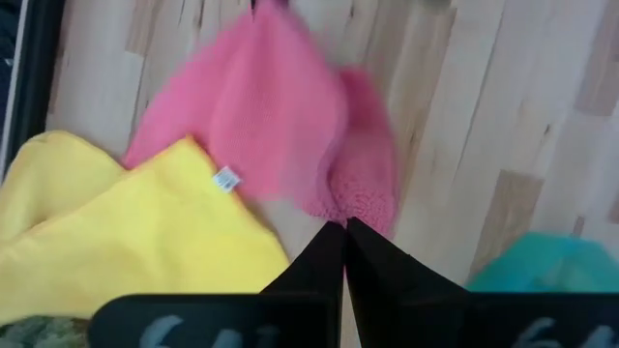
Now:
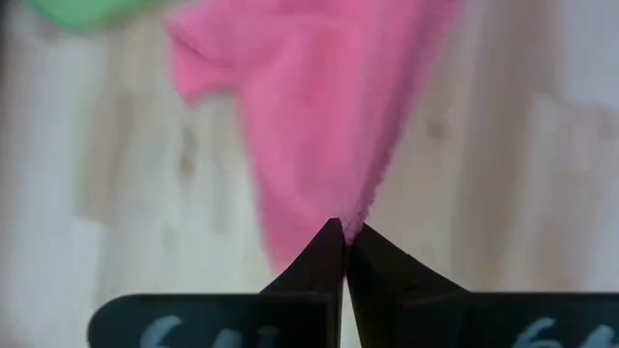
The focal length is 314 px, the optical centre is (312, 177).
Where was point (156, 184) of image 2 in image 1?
[179, 32]
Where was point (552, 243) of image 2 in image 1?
[410, 84]
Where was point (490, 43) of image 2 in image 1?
out of view
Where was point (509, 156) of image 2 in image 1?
[391, 31]
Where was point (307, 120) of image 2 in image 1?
out of view
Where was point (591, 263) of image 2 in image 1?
[430, 97]
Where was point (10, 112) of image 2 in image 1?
out of view
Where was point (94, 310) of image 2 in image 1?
[134, 110]
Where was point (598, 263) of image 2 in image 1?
[433, 97]
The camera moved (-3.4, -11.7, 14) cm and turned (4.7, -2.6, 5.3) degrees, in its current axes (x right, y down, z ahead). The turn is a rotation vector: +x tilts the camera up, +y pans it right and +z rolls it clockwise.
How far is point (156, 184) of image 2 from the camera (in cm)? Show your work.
Match in image 1: (179, 32)
Lens distortion: small
Without the rotation = (179, 32) rotated by (-4.7, 2.6, -5.3) degrees = (188, 76)
Shift in y = 76 − 184 = -108 px
Pixels from centre = 76 − 177 = -101 px
Depth = (focal length × move down − pixels from centre × move ahead) / shift = (314 × (-11.7) − (-101) × 14) / (-108) = (-3673.8 − (-1414)) / (-108) = -2259.8 / (-108) = 20.9 cm
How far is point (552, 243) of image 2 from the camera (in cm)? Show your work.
Match in image 1: (410, 84)
Lens distortion: small
Without the rotation = (410, 84) rotated by (-4.7, 2.6, -5.3) degrees = (416, 101)
Shift in y = 101 − 243 = -142 px
Pixels from centre = 101 − 177 = -76 px
Depth = (focal length × move down − pixels from centre × move ahead) / shift = (314 × (-11.7) − (-76) × 14) / (-142) = (-3673.8 − (-1064)) / (-142) = -2609.8 / (-142) = 18.4 cm
